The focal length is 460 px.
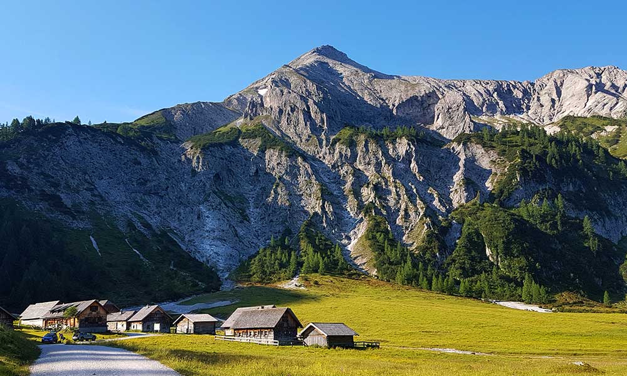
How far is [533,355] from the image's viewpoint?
66750mm

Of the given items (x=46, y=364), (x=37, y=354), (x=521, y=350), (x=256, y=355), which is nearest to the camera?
(x=46, y=364)

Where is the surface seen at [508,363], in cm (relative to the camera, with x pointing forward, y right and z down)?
(5541, 2334, 2094)

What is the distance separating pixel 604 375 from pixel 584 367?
418 cm

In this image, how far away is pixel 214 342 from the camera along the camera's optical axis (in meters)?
79.7

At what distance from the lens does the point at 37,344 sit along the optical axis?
6431 centimetres

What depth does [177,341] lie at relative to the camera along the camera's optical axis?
76.2 m

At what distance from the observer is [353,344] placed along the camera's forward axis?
245 ft

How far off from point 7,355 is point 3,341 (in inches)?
281

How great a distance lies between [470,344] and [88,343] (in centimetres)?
6097

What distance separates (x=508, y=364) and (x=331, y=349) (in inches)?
1030

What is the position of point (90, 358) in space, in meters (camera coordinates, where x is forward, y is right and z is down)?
(44.91, -21.59, 16.55)

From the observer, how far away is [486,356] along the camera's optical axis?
62.6m

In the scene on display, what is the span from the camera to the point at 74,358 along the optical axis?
4544 centimetres

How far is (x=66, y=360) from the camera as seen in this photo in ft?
141

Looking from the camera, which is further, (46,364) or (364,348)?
(364,348)

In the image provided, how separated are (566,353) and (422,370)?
38.4m

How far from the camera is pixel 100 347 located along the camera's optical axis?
6081 centimetres

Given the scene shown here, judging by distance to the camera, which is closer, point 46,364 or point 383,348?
point 46,364

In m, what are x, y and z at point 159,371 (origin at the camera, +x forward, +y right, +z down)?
(35.75, -11.87, 14.14)

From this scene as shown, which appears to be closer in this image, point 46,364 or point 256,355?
point 46,364

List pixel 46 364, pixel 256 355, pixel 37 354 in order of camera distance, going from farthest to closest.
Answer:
pixel 256 355
pixel 37 354
pixel 46 364

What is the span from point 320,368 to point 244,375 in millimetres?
10302
